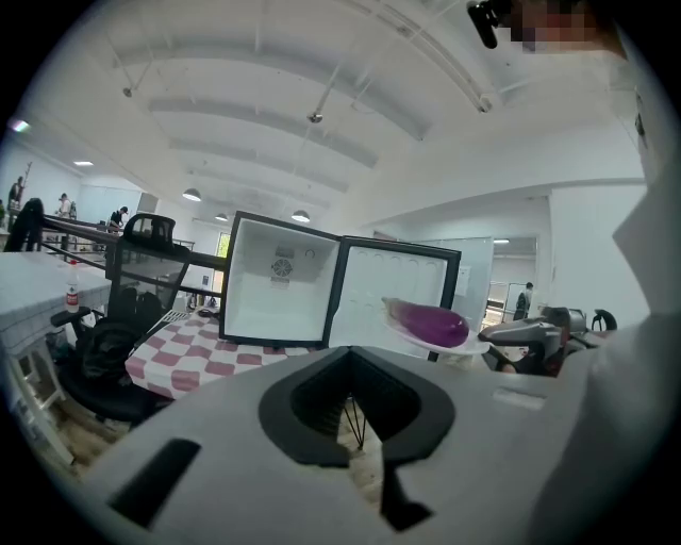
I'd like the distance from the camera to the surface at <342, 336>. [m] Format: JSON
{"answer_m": 0.586}
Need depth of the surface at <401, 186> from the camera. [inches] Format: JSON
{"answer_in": 102.2}
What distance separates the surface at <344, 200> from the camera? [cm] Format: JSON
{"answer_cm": 456.7}
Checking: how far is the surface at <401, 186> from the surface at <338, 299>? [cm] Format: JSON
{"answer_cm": 277.7}
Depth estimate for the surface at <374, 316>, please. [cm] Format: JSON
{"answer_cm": 55.6}
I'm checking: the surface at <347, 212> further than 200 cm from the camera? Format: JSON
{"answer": true}
